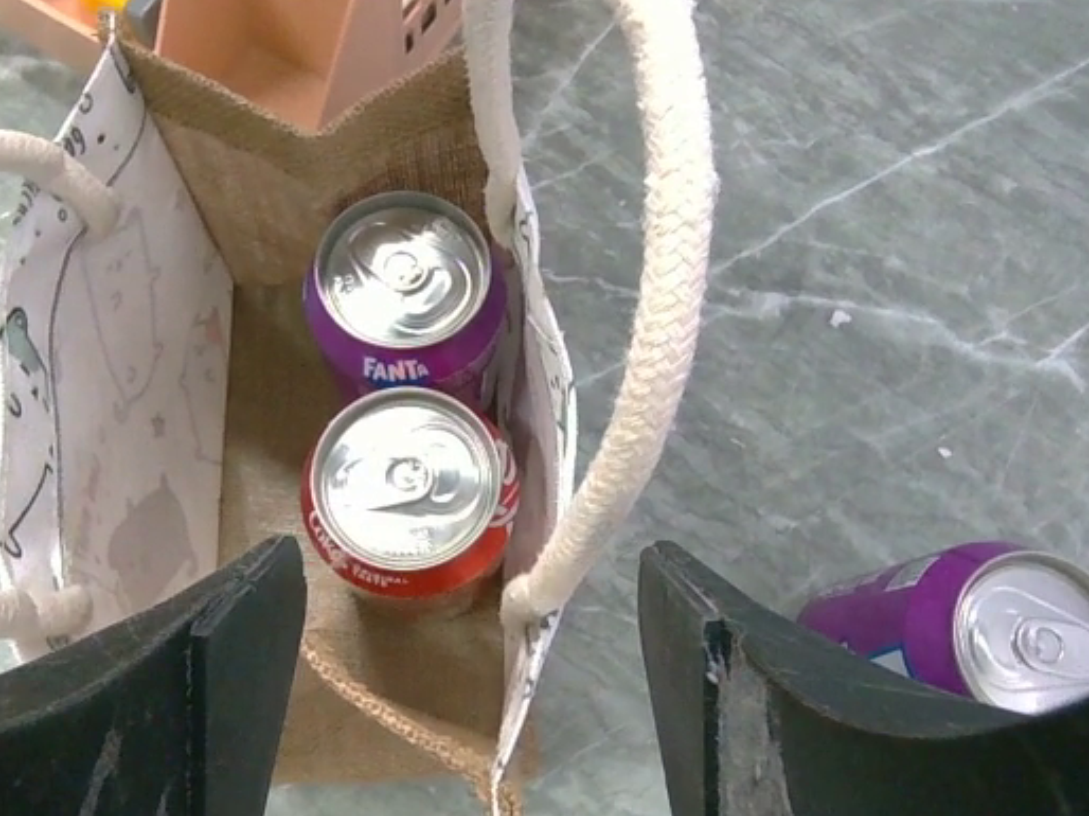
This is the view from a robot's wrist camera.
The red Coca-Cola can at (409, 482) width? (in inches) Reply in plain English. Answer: Looks like 2.4 inches.
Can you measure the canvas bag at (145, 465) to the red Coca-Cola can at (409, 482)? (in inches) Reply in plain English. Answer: They're about 4.4 inches apart.
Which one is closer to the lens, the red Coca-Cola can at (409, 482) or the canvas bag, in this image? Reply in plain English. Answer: Going with the red Coca-Cola can.
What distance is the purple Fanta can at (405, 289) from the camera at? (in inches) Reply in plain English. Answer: About 10.0 inches from the camera.
